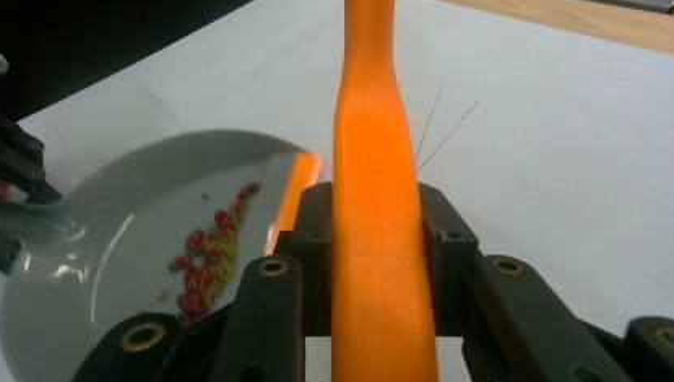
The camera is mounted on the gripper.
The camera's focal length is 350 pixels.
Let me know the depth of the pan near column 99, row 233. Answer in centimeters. 24.2 centimetres
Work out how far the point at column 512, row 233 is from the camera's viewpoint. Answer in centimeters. 19.7 centimetres
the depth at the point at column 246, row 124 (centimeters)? 30.2 centimetres
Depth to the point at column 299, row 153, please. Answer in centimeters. 25.9 centimetres
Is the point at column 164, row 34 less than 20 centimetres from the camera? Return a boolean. false
